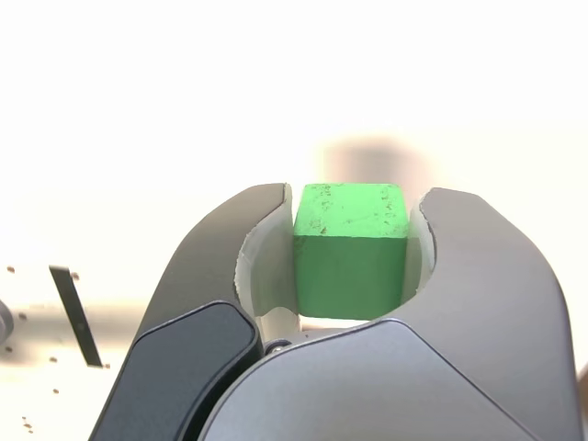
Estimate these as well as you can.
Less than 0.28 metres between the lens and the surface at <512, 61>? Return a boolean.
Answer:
true
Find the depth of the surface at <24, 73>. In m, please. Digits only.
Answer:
0.243
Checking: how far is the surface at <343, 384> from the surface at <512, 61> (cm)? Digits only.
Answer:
23.0
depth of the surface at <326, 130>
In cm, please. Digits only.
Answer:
24.2
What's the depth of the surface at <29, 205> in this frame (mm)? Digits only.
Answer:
302
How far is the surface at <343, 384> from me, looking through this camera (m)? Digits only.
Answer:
0.054
